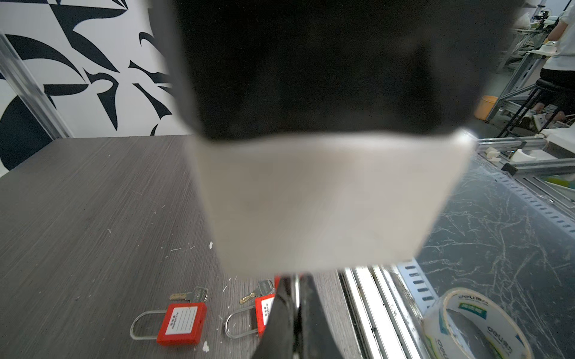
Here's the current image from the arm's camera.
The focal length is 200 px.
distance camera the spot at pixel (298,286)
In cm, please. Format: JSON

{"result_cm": 8.2}

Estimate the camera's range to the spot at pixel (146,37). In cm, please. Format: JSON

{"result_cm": 52.4}

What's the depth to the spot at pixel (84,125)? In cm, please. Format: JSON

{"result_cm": 62.6}

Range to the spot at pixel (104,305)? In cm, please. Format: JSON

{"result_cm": 27.9}

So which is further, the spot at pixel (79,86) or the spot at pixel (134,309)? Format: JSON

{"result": "spot at pixel (79,86)"}

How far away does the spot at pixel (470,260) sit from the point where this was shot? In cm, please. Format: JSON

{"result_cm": 34.4}

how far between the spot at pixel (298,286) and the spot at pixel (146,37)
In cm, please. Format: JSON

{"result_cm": 69.7}

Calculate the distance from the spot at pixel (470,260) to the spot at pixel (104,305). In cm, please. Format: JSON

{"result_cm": 57.1}

